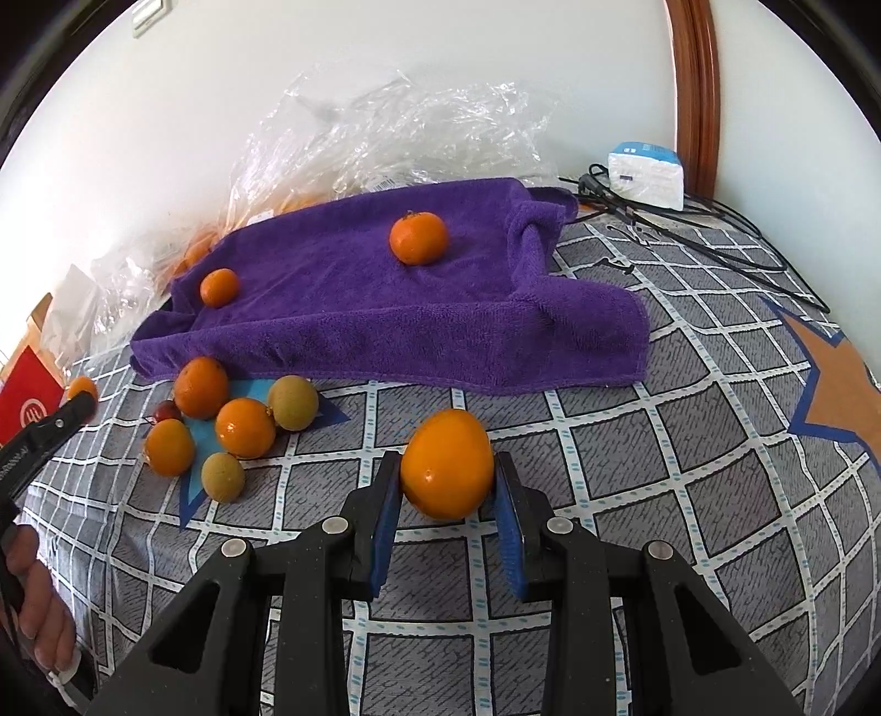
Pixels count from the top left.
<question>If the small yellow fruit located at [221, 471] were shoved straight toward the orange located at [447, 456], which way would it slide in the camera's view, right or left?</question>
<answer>right</answer>
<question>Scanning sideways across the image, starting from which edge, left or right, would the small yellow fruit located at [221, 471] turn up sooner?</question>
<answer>left</answer>
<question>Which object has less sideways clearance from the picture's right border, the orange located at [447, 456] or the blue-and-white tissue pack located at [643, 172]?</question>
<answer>the blue-and-white tissue pack</answer>
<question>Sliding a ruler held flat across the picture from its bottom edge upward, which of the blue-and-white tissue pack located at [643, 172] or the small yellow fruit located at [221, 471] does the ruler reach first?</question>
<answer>the small yellow fruit</answer>
